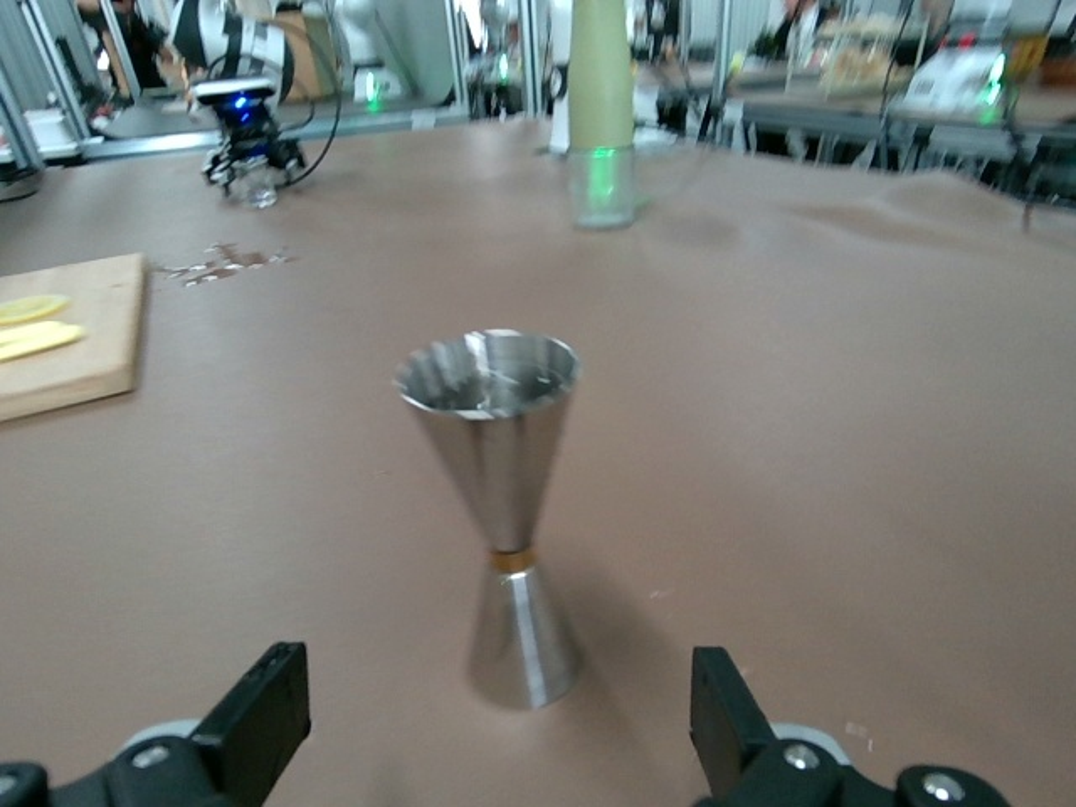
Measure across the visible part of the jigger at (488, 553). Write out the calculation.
True size ≈ 12.2 cm
Opposite edges: (488, 332), (488, 696)
Size in pixels = 696 - 332 = 364 px
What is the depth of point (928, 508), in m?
0.285
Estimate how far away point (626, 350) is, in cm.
44.5
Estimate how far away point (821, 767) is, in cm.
10.0
